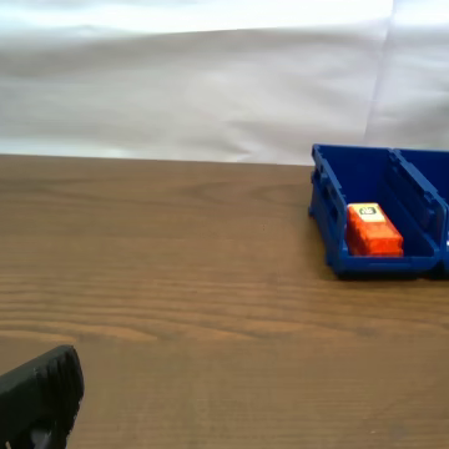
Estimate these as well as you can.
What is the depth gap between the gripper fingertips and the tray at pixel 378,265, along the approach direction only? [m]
Still 0.253 meters.
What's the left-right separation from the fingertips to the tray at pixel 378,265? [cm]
Probably 8.5 centimeters right.
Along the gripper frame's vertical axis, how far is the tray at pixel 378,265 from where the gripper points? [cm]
Go 12.5 centimeters down.
